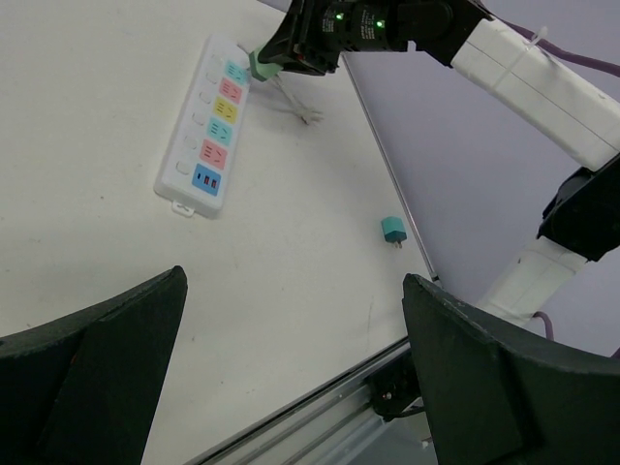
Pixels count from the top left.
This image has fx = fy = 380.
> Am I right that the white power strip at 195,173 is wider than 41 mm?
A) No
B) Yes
B
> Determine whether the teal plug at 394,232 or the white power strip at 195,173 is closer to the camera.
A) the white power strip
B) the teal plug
A
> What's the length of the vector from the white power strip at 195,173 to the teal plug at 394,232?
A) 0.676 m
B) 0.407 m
B
